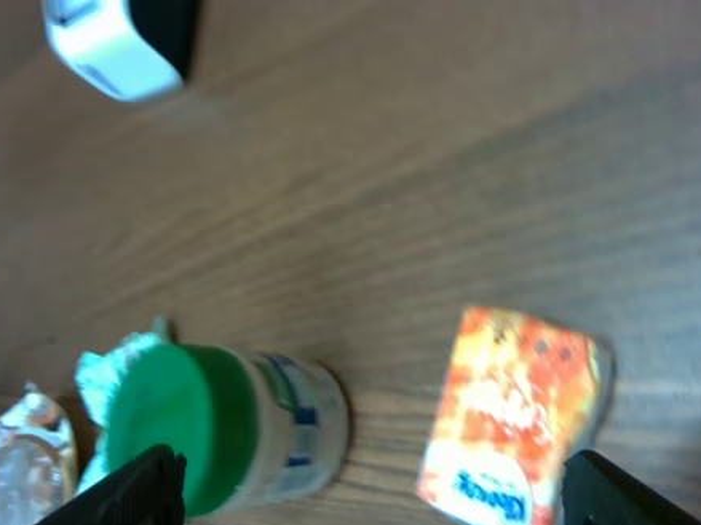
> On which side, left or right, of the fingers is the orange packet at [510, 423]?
Right.
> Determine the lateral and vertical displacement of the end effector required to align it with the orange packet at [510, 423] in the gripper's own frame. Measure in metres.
0.043m to the right and 0.048m down.
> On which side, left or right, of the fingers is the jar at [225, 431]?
Left.
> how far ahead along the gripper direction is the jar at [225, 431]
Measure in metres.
~0.072m.
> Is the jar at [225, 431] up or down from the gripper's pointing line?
Down.
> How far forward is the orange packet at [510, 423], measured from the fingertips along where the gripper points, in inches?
~2.9in.
